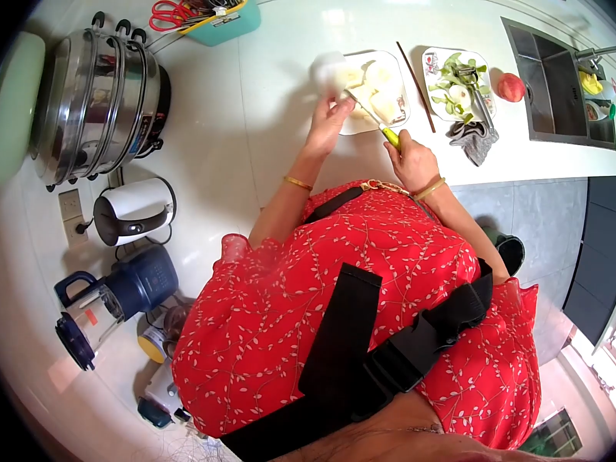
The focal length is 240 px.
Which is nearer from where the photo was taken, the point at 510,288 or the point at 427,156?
the point at 510,288

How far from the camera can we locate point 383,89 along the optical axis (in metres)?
0.429

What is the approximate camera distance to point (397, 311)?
0.523ft

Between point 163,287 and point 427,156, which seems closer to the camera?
point 427,156

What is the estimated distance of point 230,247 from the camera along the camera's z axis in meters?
0.309

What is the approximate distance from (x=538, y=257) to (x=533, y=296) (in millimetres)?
1842

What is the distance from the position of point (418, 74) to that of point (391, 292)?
0.511 m

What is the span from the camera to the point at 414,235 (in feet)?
0.664

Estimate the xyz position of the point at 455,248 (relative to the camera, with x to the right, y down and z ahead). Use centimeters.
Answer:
(13.6, 1.8, 18.8)

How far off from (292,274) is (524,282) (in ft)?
6.929

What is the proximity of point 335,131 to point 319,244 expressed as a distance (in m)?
0.243

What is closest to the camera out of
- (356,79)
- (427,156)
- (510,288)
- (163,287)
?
(510,288)

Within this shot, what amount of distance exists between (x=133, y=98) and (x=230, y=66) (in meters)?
0.268

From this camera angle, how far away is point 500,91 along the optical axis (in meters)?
0.367

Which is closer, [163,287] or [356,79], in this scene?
[356,79]

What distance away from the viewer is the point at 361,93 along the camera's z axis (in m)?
0.443

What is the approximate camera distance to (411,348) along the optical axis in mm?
129

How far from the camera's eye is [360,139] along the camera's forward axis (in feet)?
1.665

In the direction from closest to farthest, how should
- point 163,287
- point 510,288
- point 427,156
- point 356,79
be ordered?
point 510,288 → point 427,156 → point 356,79 → point 163,287

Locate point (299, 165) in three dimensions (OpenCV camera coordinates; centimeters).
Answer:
(-1.5, -10.7, 37.7)

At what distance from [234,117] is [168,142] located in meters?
0.256

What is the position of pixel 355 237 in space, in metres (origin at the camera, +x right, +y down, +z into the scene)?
(0.041, 0.006, 0.203)

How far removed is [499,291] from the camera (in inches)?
8.97
